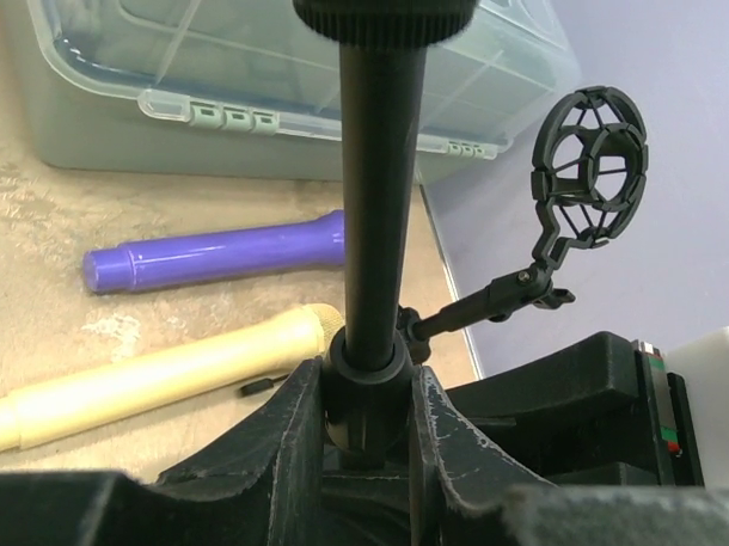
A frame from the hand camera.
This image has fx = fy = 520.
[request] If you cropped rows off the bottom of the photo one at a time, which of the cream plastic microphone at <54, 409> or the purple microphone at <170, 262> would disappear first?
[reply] The cream plastic microphone.
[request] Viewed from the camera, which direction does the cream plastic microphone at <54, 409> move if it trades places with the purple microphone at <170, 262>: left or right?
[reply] Right.
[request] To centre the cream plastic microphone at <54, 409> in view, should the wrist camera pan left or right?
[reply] Left.
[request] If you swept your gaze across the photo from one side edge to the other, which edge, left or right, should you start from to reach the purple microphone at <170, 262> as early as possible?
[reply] Left.
